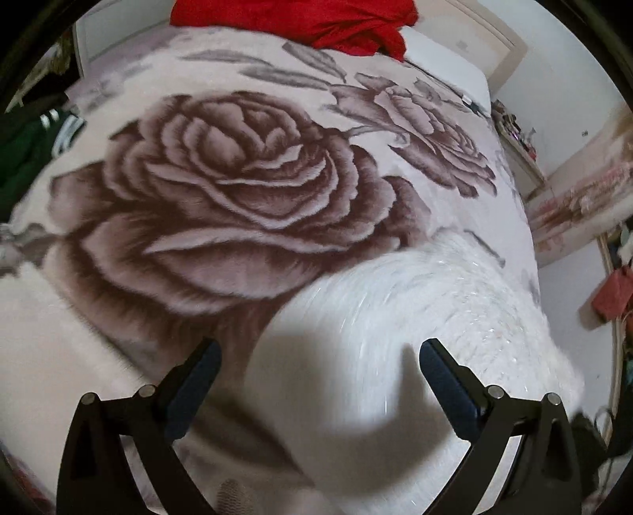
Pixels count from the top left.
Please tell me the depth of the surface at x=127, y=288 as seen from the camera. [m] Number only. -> 0.179
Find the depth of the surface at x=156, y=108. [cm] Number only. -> 25.9
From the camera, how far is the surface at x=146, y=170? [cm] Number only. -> 22.5
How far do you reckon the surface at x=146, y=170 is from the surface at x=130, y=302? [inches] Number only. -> 6.4
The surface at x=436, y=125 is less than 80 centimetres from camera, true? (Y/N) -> Y
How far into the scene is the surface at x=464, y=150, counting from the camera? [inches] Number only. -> 19.3
